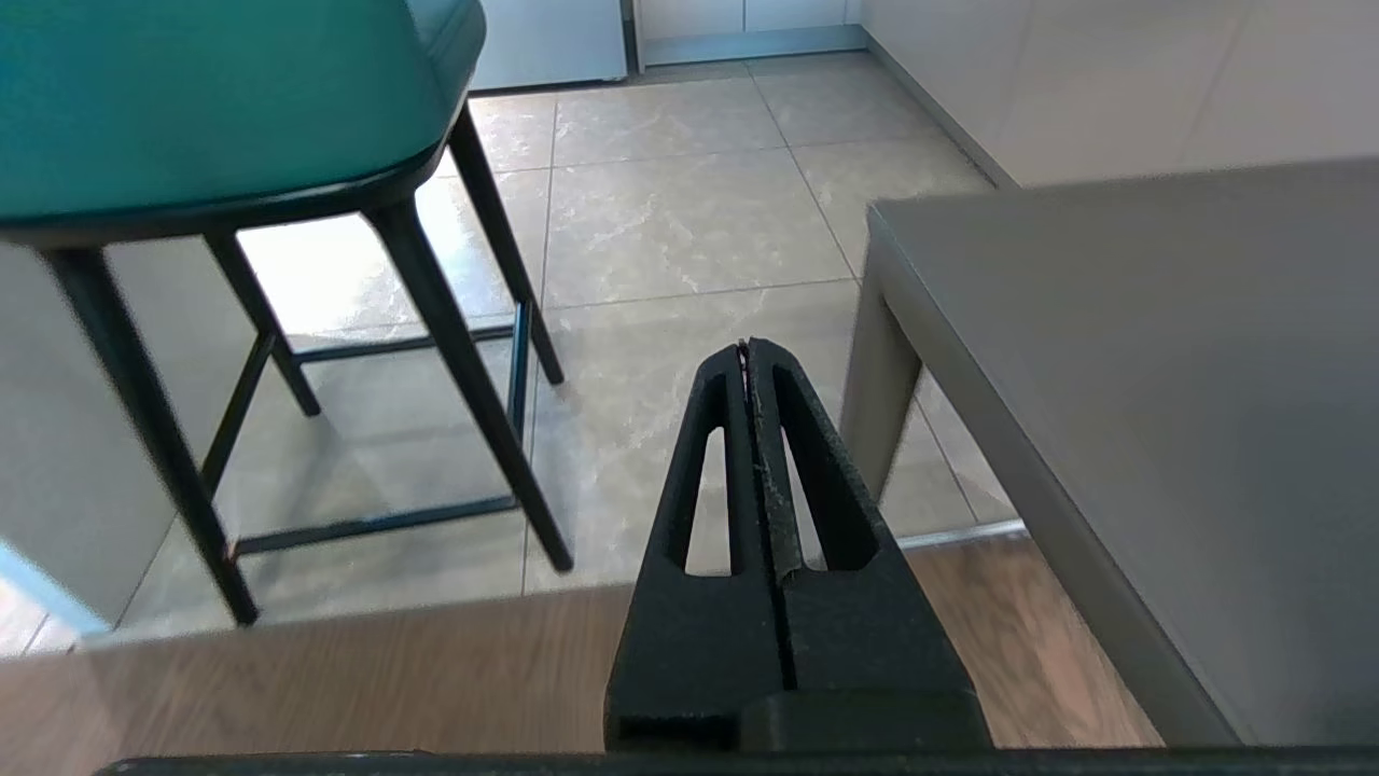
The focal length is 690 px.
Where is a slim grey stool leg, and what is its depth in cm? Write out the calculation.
Pixel: (883, 362)
Endpoints: (847, 374), (915, 385)
Apparent span = √((915 − 847)² + (385 − 374)²) = 69 px
Real span ≈ 5.0 cm
Depth = focal length × real span ÷ apparent span = 690 × 5.0 ÷ 69 = 50.0 cm
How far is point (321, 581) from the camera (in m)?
0.891
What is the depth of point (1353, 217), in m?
0.388
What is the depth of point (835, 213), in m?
1.508
